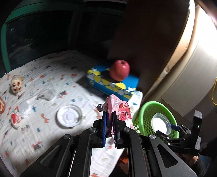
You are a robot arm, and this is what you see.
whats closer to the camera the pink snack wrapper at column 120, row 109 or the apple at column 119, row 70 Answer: the pink snack wrapper
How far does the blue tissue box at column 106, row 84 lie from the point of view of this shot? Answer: approx. 355 mm
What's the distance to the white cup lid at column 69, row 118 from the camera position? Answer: approx. 278 mm
